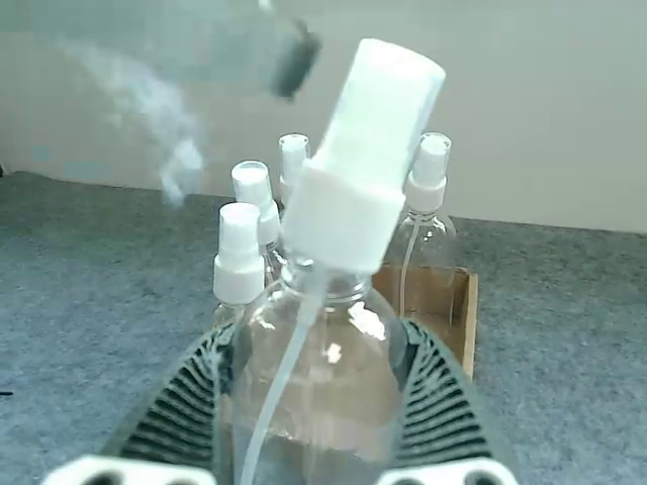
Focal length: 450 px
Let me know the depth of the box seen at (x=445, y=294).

32.2 centimeters

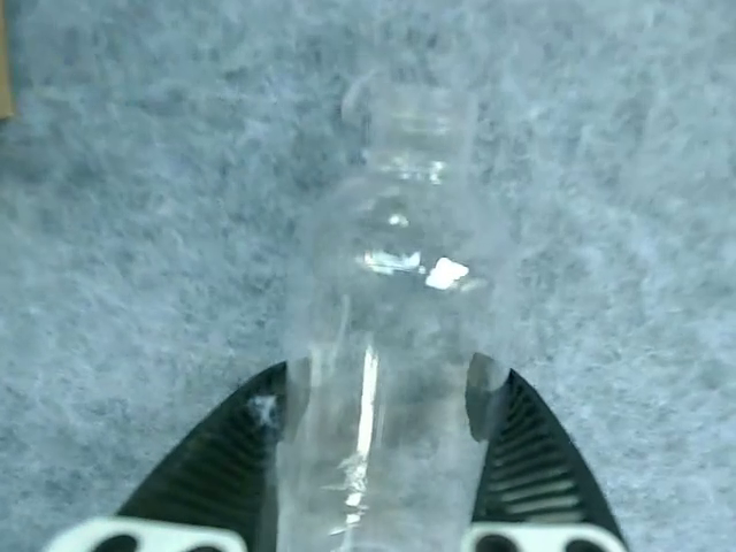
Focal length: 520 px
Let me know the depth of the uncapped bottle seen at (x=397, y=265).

10.7 centimeters

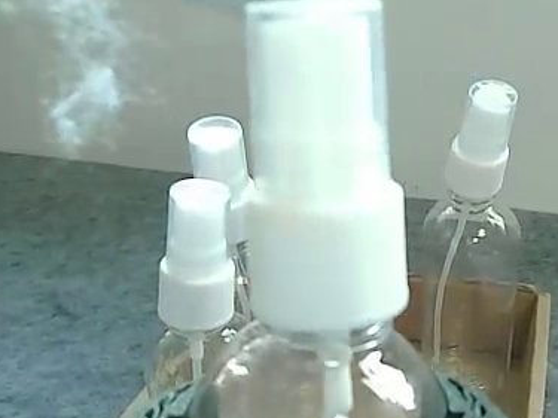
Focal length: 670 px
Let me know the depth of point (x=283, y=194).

9.7 centimeters

